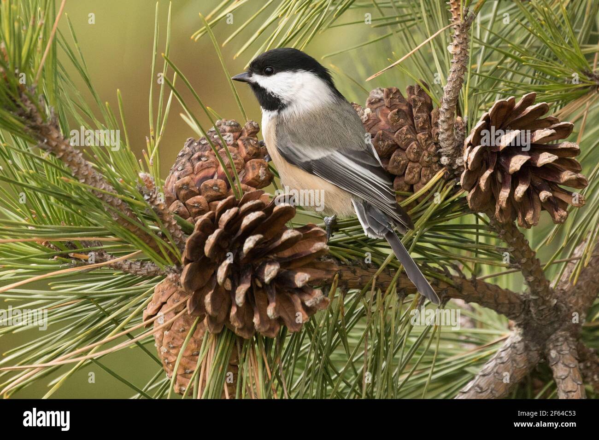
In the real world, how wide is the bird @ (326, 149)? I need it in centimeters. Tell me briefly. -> Maybe 4.5cm.
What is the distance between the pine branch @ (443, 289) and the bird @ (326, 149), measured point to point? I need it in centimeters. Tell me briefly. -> Roughly 10.8cm.
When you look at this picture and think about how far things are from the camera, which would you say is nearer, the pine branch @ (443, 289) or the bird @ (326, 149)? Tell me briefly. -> That's the pine branch.
